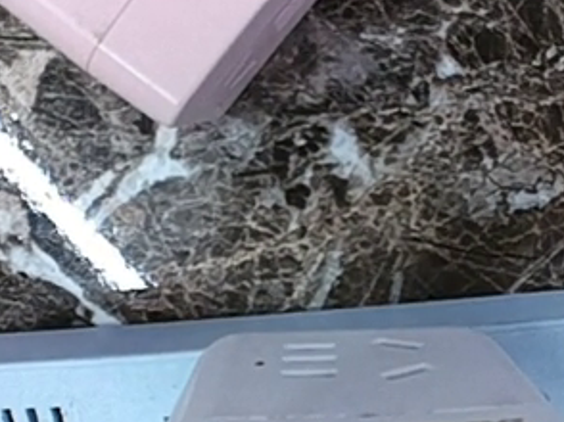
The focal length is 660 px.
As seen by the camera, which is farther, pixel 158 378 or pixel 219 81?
pixel 158 378

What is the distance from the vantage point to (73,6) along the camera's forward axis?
0.090 meters

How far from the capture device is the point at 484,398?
79 mm

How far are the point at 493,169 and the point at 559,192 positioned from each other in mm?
18

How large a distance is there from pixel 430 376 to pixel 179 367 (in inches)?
2.45

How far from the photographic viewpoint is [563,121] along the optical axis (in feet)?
0.485

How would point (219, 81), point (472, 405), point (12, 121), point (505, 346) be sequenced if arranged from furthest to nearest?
1. point (12, 121)
2. point (505, 346)
3. point (219, 81)
4. point (472, 405)

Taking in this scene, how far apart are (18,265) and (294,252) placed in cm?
7.0

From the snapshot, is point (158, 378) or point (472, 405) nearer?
point (472, 405)

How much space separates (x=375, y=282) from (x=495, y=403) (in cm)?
8.0

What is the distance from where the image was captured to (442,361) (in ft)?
0.304

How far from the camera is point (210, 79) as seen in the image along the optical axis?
9.4 centimetres

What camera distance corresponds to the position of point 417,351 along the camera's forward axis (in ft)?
0.321

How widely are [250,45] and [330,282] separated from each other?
70 mm

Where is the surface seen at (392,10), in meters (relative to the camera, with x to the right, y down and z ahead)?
(0.024, -0.046, 0.146)

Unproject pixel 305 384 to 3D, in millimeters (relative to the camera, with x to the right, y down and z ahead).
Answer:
(3, 24, 87)

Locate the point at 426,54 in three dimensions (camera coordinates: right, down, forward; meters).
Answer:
(0.033, -0.036, 0.147)

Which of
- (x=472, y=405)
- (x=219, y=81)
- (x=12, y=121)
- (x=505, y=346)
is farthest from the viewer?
(x=12, y=121)

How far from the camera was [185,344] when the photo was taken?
0.450 ft

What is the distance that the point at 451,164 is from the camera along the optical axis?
0.151m

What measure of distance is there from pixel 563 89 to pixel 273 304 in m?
0.087

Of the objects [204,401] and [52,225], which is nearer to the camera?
[204,401]

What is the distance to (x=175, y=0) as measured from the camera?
0.089 metres
